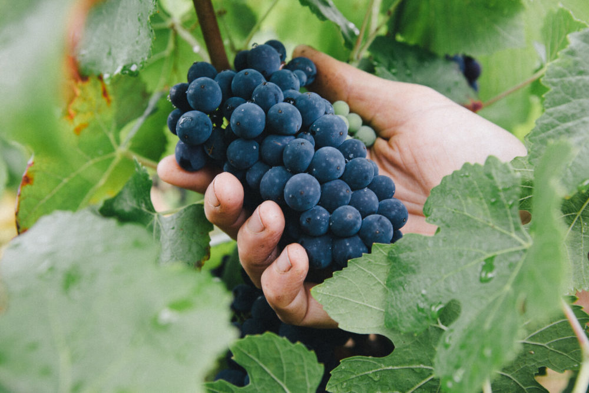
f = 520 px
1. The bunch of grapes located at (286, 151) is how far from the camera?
22.1 cm.
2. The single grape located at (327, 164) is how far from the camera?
22.0 cm.
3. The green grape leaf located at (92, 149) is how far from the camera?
28.7 cm.
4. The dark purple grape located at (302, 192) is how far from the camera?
21.3 cm.
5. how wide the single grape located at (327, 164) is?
1.5 cm.
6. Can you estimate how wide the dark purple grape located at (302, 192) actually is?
1.5 cm.
